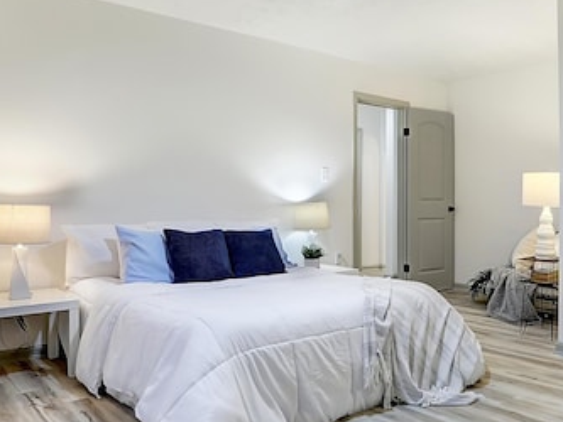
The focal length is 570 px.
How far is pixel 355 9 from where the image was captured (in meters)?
4.25

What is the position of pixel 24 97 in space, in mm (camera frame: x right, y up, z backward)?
(-1691, 767, -4070)

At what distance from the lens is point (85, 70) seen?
4.30 meters

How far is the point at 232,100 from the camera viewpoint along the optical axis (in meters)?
4.98

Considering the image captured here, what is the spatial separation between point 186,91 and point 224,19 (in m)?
0.66

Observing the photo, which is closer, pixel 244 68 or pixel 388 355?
pixel 388 355

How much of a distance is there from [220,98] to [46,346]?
2.31 metres

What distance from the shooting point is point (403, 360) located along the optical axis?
2952 mm

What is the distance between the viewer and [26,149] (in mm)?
4079

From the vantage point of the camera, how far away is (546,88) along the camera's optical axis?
553 cm

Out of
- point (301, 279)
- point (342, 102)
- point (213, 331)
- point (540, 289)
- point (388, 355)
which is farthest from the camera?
point (342, 102)

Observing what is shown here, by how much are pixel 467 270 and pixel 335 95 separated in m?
2.62

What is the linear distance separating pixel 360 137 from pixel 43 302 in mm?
5150

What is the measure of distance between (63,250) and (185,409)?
237 centimetres

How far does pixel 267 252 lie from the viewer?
162 inches

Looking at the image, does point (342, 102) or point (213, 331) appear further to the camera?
point (342, 102)

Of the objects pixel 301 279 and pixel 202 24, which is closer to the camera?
pixel 301 279

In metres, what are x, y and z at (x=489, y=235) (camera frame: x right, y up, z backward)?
(2.37, -0.28, -6.17)

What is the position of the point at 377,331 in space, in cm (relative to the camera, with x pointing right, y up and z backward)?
(50, -63, -289)

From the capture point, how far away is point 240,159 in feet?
16.5

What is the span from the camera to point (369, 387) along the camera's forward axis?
2.86m

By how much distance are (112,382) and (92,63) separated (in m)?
2.37

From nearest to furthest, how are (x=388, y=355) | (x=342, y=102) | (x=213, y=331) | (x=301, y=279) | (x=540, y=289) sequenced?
(x=213, y=331), (x=388, y=355), (x=301, y=279), (x=540, y=289), (x=342, y=102)
